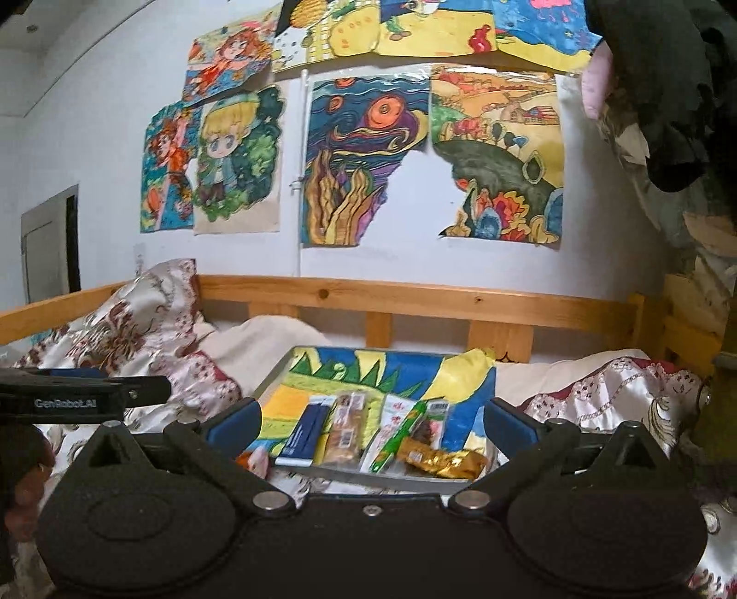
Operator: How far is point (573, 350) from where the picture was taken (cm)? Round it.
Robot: The distance from the camera to point (573, 350) is 55 cm.
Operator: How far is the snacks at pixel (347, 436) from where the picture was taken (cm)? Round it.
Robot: The distance from the camera to the snacks at pixel (347, 436) is 41 cm.
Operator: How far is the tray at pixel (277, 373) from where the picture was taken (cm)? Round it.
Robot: The distance from the camera to the tray at pixel (277, 373) is 56 cm.
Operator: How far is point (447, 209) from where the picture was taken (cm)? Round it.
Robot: The distance from the camera to point (447, 209) is 61 cm.
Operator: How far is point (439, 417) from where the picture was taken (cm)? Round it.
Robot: The distance from the camera to point (439, 417) is 44 cm.
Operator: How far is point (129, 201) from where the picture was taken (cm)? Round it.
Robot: The distance from the camera to point (129, 201) is 81 cm.
